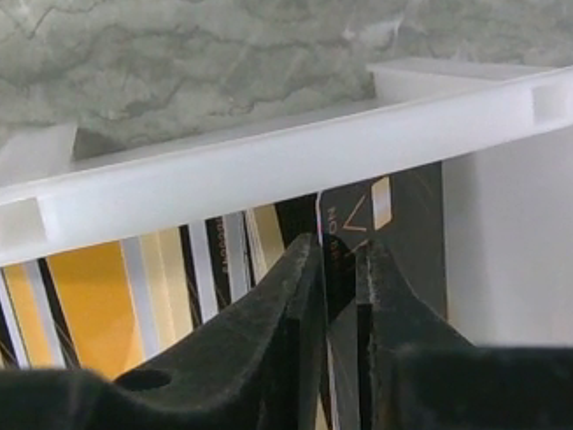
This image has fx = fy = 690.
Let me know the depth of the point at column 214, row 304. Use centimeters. About 17 centimeters
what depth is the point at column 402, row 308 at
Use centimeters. About 10 centimeters
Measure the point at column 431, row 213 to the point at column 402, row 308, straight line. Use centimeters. About 8 centimeters
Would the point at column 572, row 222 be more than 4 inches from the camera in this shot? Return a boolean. True
